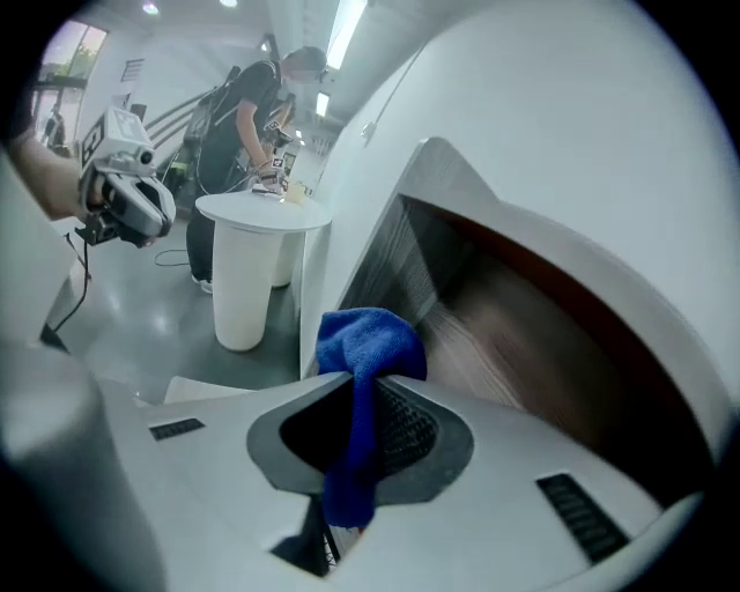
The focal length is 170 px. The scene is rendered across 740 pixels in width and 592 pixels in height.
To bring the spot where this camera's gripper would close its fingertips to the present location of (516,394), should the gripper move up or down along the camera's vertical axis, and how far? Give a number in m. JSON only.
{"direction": "down", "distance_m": 0.048}

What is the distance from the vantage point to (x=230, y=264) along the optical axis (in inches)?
22.82

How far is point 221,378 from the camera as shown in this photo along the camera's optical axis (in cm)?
66.8

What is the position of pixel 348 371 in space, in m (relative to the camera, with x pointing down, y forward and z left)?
(0.051, 0.104, 0.013)

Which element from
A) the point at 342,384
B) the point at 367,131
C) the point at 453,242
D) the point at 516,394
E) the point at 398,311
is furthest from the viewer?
the point at 367,131

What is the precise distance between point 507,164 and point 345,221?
700 mm

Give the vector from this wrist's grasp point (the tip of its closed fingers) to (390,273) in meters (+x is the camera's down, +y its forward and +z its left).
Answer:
(-0.073, 0.089, -0.031)

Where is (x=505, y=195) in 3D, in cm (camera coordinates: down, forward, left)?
(-12.1, 17.2, -17.3)

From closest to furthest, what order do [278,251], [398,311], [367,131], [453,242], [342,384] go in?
[342,384] < [453,242] < [398,311] < [278,251] < [367,131]

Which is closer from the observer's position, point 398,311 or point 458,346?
point 458,346

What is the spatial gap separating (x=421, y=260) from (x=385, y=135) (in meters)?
0.802

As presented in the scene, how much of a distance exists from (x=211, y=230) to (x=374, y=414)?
1.374m

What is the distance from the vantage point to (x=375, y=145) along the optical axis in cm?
72.1

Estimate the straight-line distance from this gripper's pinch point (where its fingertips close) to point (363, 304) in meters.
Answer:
0.110

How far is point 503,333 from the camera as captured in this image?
152 millimetres

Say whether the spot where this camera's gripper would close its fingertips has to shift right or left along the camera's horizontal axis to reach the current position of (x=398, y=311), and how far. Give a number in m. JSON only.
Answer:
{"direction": "right", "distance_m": 0.046}

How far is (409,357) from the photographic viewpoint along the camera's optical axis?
0.373ft

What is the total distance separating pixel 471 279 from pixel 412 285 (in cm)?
7.5

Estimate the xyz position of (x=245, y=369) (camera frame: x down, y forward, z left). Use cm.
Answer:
(42.1, 77.0, 66.0)

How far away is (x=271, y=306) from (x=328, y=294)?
30.11 inches

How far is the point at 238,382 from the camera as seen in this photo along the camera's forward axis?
701mm

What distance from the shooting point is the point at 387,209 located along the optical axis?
154 mm

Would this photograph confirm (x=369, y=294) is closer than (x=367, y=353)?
No

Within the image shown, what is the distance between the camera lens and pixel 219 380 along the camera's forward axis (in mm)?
655

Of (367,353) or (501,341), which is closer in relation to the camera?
(367,353)

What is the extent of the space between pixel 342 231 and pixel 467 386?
29.66 inches

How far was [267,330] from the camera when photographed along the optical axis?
3.407ft
